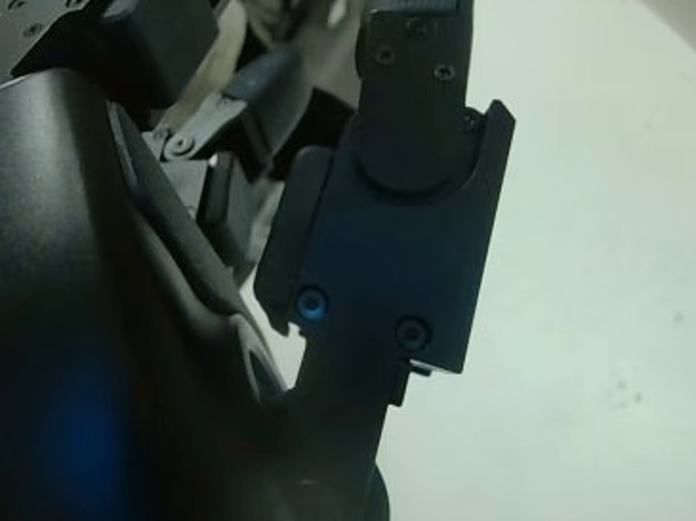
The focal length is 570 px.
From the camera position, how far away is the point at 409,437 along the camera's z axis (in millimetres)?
217

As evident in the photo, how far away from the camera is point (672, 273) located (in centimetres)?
16.2

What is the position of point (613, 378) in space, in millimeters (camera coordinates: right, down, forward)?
(72, 32, 166)

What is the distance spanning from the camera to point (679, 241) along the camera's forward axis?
162 mm

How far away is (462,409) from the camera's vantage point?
7.94 inches

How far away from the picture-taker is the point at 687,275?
0.520 feet

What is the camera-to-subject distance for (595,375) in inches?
6.69

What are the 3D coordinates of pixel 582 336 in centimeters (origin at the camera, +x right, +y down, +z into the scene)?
(6.8, 2.2, 17.6)

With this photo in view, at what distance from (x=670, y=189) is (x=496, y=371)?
7.5 cm

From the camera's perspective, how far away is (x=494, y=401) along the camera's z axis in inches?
7.58

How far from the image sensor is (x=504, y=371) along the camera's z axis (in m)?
0.19

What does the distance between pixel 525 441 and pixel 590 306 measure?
45 millimetres

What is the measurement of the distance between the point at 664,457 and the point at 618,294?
0.04 m

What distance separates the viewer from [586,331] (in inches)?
6.91

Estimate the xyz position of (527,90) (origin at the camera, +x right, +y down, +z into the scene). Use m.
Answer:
(0.069, -0.066, 0.222)
